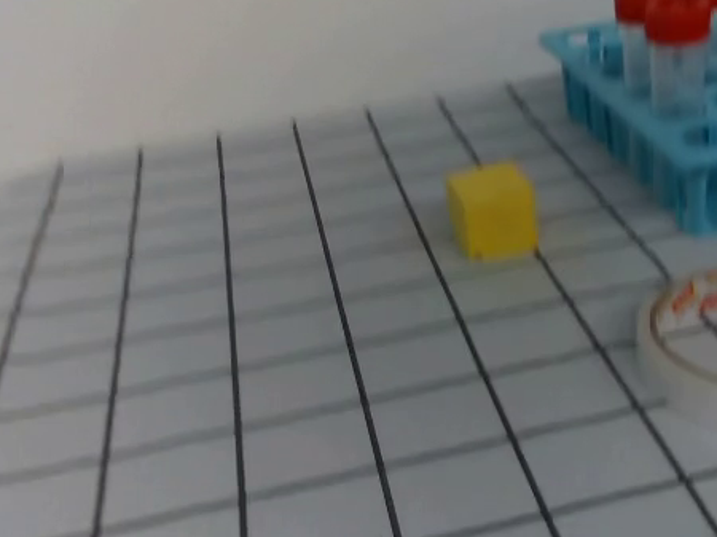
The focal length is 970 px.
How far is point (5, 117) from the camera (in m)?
0.616
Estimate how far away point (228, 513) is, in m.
0.340
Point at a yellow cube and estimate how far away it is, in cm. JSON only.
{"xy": [491, 198], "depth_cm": 46.1}
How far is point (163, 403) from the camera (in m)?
0.399
